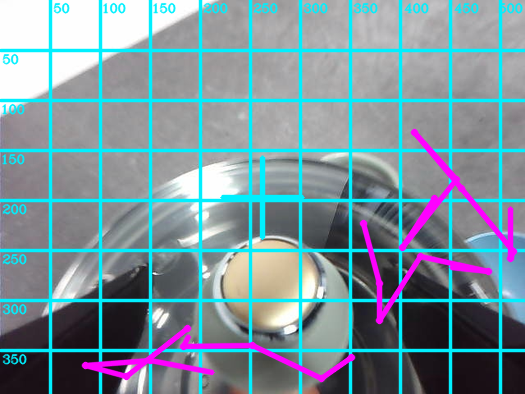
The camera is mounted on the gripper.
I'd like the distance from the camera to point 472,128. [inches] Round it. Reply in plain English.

Roughly 18 inches.

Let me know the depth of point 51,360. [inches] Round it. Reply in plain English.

Its depth is about 3 inches.

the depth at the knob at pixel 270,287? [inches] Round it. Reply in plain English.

Somewhere near 6 inches.

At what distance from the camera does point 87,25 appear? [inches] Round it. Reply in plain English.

Close to 22 inches.

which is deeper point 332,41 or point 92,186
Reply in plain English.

Point 332,41 is the farther one.

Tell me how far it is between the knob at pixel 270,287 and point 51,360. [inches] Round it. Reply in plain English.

About 3 inches.

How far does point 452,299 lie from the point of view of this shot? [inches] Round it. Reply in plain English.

Close to 4 inches.

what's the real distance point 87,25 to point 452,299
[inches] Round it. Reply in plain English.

About 25 inches.

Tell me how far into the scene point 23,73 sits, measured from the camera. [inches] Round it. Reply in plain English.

It's roughly 21 inches from the lens.

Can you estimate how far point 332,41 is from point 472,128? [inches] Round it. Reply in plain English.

Approximately 10 inches.

